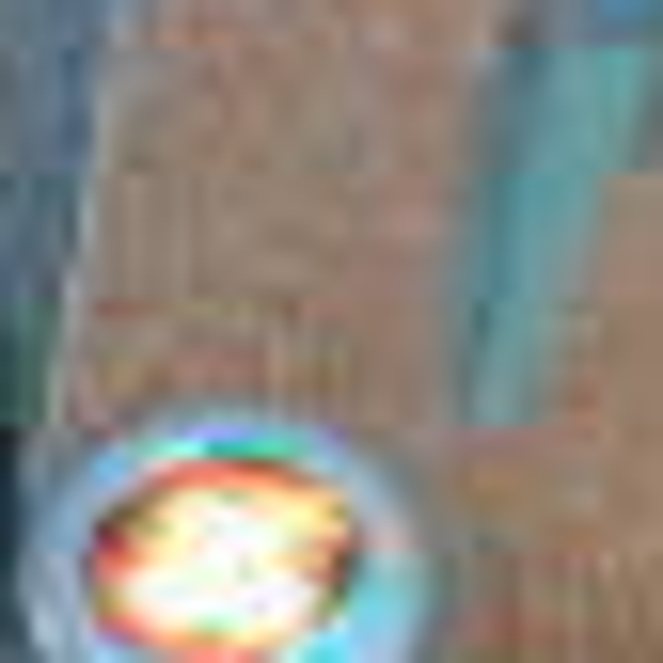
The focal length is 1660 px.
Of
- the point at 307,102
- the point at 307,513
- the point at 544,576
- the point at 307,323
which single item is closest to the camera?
the point at 307,513

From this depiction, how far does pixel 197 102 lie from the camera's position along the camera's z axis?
0.384 meters

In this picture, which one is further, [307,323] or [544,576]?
[307,323]

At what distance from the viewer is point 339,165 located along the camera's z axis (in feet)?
1.229

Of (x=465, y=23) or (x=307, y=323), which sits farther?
(x=465, y=23)

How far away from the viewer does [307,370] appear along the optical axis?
1.097 ft

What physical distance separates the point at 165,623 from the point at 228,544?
0.62 inches

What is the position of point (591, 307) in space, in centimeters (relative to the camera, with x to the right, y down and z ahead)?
(5.5, -0.5, 35.3)

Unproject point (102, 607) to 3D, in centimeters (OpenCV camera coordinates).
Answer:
(-3.5, 4.2, 25.0)

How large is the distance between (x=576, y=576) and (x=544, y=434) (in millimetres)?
33

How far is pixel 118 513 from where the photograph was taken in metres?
0.260

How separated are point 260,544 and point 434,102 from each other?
0.542 ft

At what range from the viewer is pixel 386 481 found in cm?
27.4

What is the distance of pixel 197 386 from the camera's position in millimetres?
329

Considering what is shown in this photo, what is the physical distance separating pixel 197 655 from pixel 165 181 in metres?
0.147

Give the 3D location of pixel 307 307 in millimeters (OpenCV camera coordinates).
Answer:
(-5, -5, 346)

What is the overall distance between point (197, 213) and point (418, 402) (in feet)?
0.223

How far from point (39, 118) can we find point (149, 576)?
0.921 meters

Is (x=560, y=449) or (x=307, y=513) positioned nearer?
(x=307, y=513)

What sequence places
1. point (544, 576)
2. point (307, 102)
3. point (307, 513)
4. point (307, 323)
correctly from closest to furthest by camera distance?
1. point (307, 513)
2. point (544, 576)
3. point (307, 323)
4. point (307, 102)

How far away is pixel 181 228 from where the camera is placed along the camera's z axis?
0.357 meters

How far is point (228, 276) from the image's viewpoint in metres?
0.349

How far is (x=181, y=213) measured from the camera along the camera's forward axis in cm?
36.1
